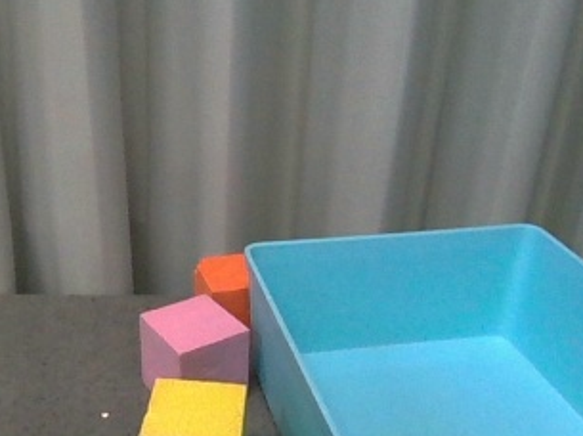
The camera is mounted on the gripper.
the spot at pixel (536, 222) camera distance	74.5 cm.
Distance (the spot at pixel (425, 14), the spot at pixel (536, 222))	22.7 cm.
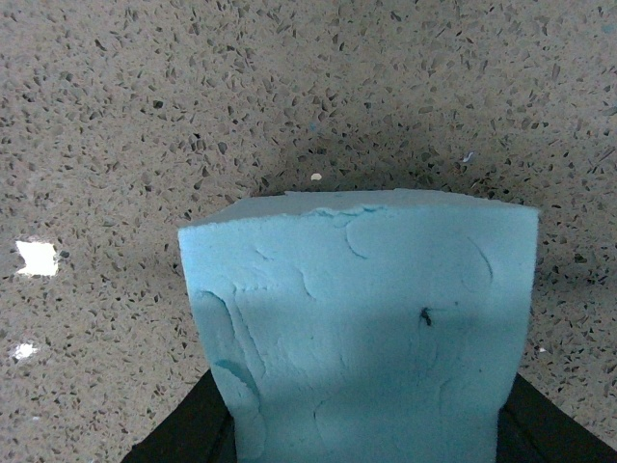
the spot at pixel (236, 93) camera distance	12.0 cm.
Distance (the spot at pixel (225, 431), the spot at pixel (344, 128))	9.0 cm.
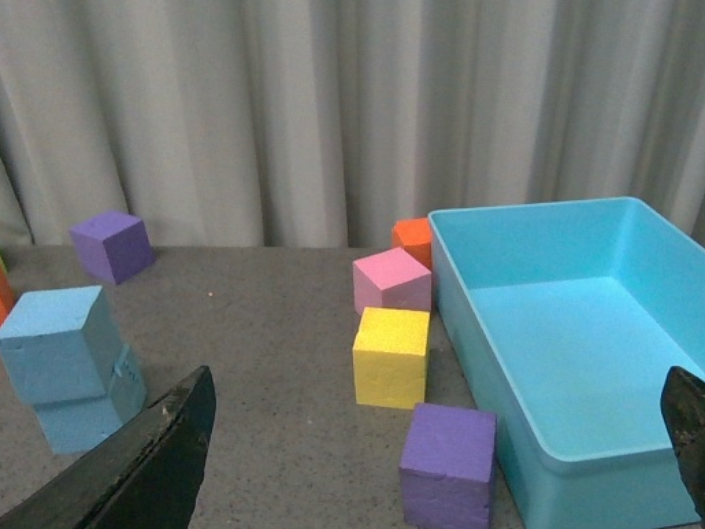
the spot at pixel (437, 173) camera distance	70.2 cm.
Distance (the spot at pixel (437, 173), the spot at pixel (88, 458))	65.9 cm.
